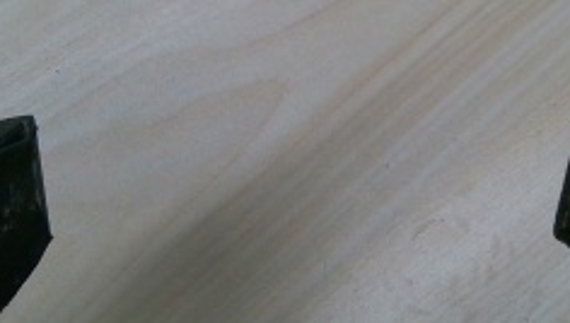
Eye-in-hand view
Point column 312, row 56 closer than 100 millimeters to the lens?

No.

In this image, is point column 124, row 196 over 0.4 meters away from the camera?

No.

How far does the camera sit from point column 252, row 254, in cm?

Roughly 14.7 centimeters from the viewpoint.

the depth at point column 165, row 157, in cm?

The camera is 14.7 centimeters from point column 165, row 157.

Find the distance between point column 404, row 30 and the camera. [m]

I'd estimate 0.168 meters.

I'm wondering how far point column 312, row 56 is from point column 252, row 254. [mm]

approx 62 millimeters

